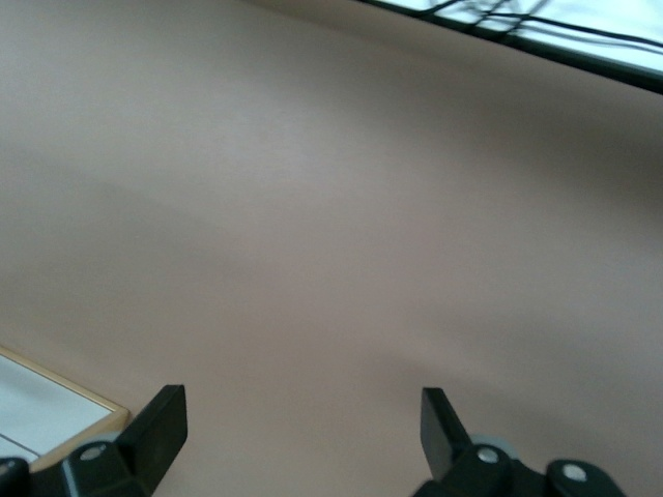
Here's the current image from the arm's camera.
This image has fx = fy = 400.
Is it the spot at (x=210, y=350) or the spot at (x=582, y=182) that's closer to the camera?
The spot at (x=582, y=182)
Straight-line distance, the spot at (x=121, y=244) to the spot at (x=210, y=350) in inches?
6.8 inches
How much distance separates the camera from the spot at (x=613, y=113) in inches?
15.5 inches
